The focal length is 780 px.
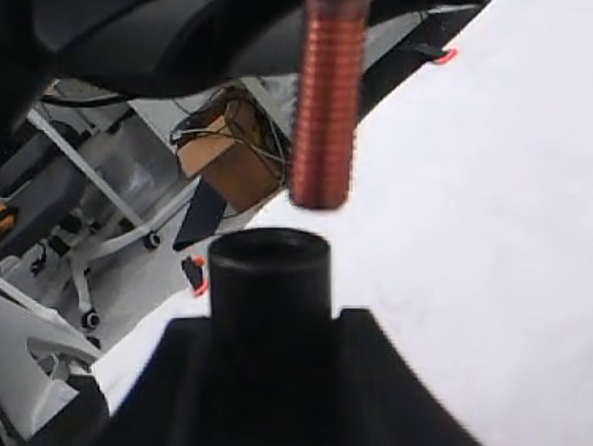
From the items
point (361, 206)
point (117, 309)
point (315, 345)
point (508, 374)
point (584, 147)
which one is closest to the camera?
point (315, 345)

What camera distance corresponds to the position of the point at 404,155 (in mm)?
660

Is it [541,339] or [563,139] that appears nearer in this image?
[541,339]

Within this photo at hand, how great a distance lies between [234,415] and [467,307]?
382 mm

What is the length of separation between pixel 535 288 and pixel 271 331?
0.372m

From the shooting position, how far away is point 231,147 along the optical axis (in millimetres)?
2320

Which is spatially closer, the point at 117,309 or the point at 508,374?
the point at 508,374

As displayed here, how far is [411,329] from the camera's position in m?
0.489

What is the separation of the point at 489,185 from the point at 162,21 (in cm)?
43.8

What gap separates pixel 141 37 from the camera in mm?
145

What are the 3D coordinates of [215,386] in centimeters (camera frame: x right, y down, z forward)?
(-1.1, 2.2, 10.5)

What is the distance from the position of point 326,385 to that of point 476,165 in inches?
19.37

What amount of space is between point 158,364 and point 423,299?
1.367ft

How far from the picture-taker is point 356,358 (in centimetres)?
9.8

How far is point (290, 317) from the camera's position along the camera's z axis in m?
0.102

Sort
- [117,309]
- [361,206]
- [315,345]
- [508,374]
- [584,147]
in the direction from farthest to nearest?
[117,309]
[361,206]
[584,147]
[508,374]
[315,345]

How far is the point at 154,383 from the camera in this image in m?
0.093

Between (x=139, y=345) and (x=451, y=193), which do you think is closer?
(x=451, y=193)

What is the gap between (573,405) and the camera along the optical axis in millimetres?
377

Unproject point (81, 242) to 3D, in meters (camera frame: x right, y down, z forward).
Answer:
(-0.964, 0.088, 3.474)

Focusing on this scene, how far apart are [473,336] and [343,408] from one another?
369 mm

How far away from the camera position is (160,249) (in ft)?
9.869

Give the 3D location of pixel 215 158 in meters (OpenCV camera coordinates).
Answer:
(-0.245, -0.194, 2.341)
